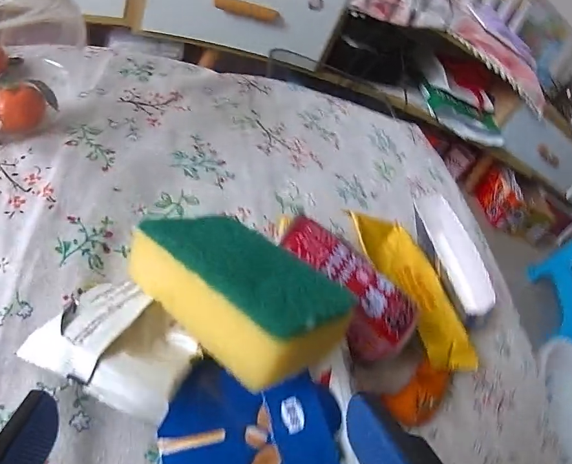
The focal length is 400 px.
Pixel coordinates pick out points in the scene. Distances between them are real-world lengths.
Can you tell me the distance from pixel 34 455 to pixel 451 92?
106.0cm

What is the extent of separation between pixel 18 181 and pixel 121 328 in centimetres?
13.2

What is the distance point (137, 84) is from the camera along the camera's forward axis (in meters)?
0.31

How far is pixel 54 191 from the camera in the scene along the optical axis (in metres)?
0.21

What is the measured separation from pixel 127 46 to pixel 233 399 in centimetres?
77.0

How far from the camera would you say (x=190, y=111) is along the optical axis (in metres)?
0.31

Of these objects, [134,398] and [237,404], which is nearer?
[134,398]

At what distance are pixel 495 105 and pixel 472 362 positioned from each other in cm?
97.9

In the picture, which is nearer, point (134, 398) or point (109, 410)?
point (134, 398)

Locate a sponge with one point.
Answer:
(242,298)

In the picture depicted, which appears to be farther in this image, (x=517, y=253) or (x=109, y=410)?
(x=517, y=253)

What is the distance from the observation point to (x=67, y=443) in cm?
13.0

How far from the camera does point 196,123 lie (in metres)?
0.31

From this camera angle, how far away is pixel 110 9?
2.048 feet

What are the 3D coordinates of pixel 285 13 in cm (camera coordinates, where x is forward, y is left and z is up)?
(68.6, -2.0, 42.1)

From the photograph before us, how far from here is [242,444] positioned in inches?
5.65

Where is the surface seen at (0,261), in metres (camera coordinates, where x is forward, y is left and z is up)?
(0.166, 0.145, -0.011)

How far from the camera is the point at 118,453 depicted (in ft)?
0.46
